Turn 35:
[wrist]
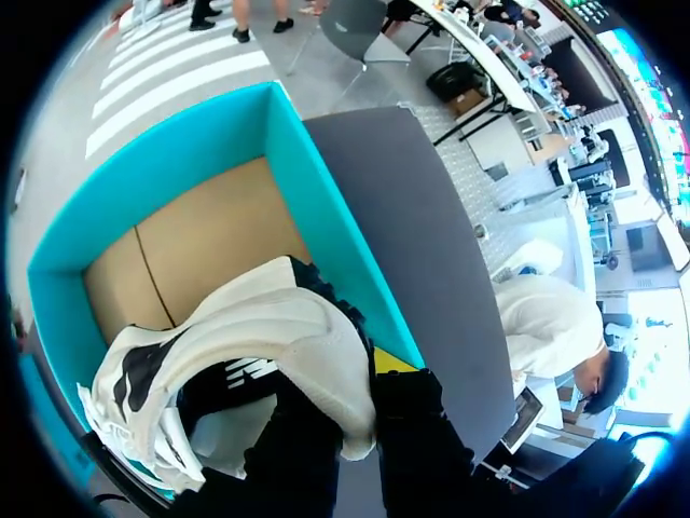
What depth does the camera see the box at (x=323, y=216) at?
19.2 cm.
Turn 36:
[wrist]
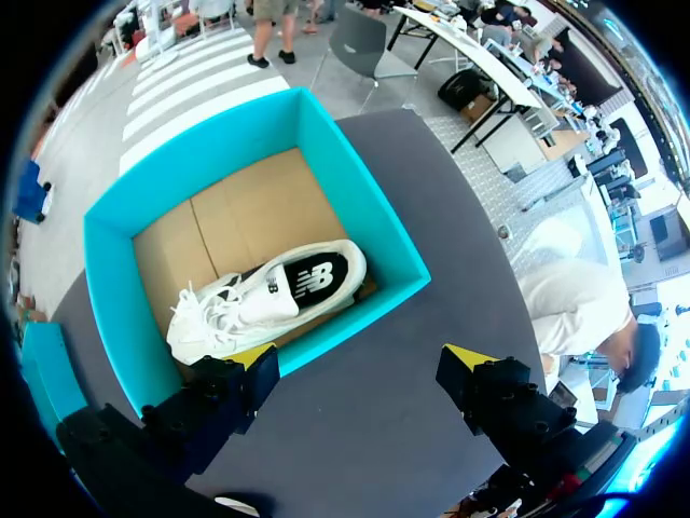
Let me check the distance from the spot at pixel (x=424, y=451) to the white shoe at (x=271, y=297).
41.1 cm.
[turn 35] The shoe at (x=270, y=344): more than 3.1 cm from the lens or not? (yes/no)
Yes.
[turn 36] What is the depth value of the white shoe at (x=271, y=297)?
21.3 cm.
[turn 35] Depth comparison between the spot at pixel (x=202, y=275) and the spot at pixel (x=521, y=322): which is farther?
The spot at pixel (x=521, y=322).
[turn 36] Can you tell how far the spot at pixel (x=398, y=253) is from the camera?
24.6 cm.
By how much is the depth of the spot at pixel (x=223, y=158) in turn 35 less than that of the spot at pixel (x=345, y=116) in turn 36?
111.4 cm.
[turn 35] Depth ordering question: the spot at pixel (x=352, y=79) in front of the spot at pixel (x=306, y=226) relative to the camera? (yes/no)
No.
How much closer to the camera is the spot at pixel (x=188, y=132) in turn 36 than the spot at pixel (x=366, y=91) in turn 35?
108.4 cm.
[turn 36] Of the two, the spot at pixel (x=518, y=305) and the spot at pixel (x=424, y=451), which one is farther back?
The spot at pixel (x=518, y=305).
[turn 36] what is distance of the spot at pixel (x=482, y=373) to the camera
7.1 cm.
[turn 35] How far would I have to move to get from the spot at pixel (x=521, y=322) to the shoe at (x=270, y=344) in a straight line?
79.0 cm.
